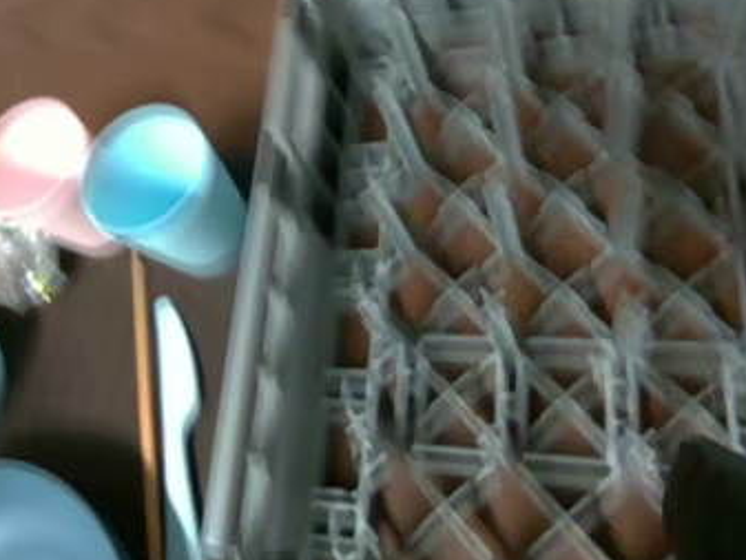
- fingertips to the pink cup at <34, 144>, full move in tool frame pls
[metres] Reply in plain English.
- The hand-frame displacement from the fingertips to the pink cup at <34, 144> is 0.165 metres to the left, 0.059 metres down and 0.349 metres forward.
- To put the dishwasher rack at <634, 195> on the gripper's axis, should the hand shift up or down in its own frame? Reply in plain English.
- In the gripper's own frame, the vertical direction toward the dishwasher rack at <634, 195> is down.
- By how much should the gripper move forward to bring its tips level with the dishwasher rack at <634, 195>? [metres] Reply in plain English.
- To be level with the dishwasher rack at <634, 195>, the gripper must still advance 0.271 metres.
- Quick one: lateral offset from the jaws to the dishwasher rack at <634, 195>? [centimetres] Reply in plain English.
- The left/right displacement of the dishwasher rack at <634, 195> relative to the tool tip is 16.8 centimetres to the right.
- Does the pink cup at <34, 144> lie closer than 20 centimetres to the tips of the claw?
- No
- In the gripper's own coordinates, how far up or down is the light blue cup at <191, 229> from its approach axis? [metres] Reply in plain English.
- The up/down offset of the light blue cup at <191, 229> from the tool axis, in the gripper frame, is 0.085 metres down.
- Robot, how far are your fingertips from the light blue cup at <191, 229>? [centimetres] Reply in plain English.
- The light blue cup at <191, 229> is located 30.0 centimetres from the end effector's fingertips.
